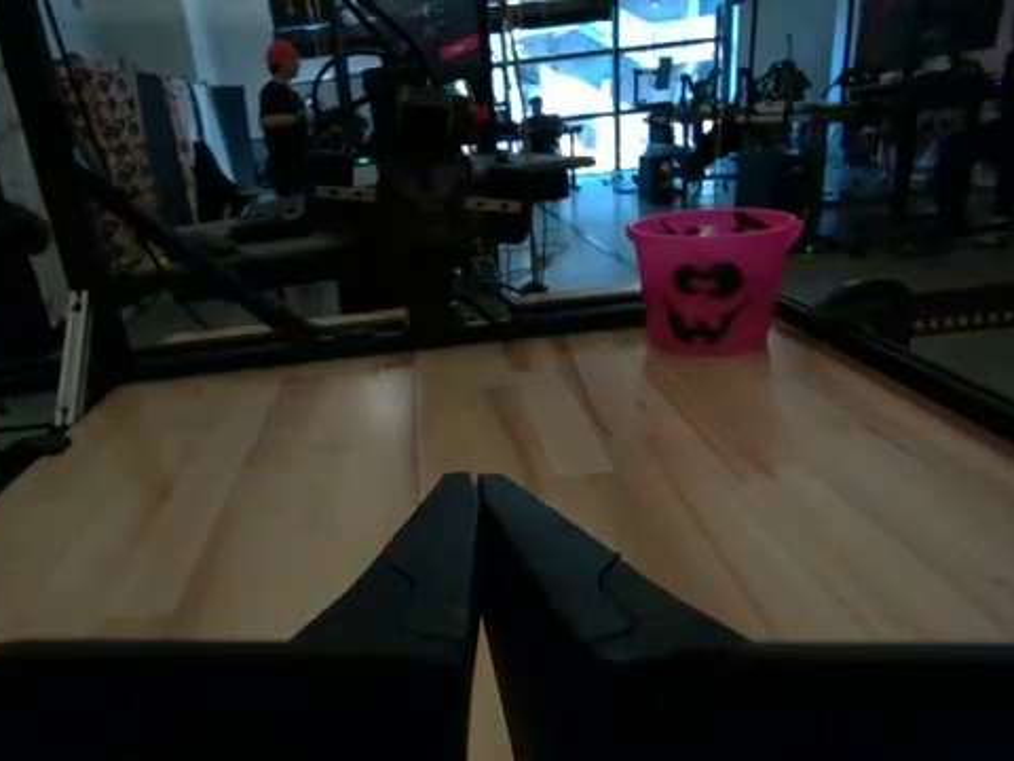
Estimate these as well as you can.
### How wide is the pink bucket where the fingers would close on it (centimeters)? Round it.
12

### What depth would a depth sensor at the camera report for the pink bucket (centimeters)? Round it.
60

